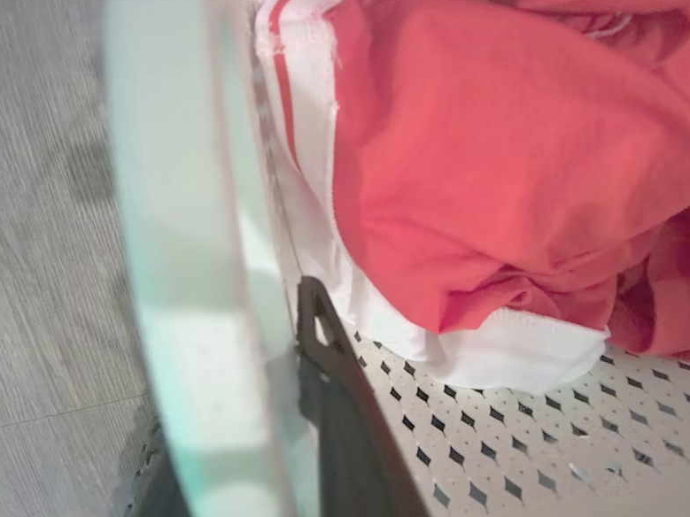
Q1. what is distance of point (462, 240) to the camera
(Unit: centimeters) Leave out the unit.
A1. 13.7

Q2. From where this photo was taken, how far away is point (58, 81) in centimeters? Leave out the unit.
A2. 31.6

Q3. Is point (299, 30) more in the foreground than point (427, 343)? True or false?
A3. True

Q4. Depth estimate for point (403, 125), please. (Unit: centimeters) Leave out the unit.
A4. 11.3

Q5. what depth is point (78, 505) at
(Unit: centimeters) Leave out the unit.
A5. 43.3

